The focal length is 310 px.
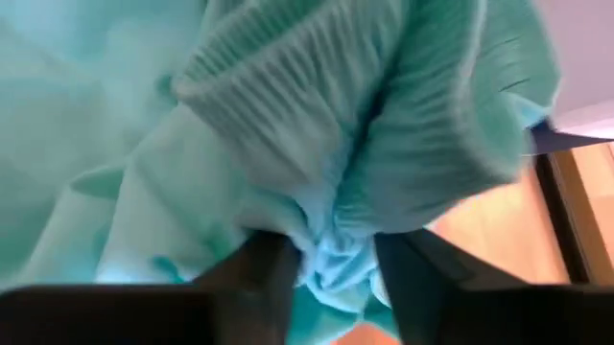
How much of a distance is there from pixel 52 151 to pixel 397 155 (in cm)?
13.9

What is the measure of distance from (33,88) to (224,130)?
115 mm

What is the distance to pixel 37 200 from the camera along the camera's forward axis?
0.400 feet

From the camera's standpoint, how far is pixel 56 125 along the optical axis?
0.132m

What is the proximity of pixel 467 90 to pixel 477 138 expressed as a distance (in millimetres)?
11

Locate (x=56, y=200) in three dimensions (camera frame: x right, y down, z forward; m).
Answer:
(-0.100, 0.011, 0.123)

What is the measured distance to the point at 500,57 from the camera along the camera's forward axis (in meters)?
0.075

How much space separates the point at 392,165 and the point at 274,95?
0.032 metres

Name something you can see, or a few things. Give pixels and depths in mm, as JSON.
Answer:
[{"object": "teal garment", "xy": [335, 254], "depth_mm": 92}]

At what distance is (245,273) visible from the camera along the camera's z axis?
62mm

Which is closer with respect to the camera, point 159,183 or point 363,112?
point 363,112

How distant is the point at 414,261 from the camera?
74 millimetres

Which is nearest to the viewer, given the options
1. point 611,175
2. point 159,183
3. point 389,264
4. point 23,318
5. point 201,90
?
point 23,318

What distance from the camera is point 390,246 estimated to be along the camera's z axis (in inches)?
3.45

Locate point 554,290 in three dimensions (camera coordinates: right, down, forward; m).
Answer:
(0.031, 0.015, 0.039)

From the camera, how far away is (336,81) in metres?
0.072

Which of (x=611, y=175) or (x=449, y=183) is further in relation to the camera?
(x=611, y=175)

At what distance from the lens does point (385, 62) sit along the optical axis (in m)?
0.072
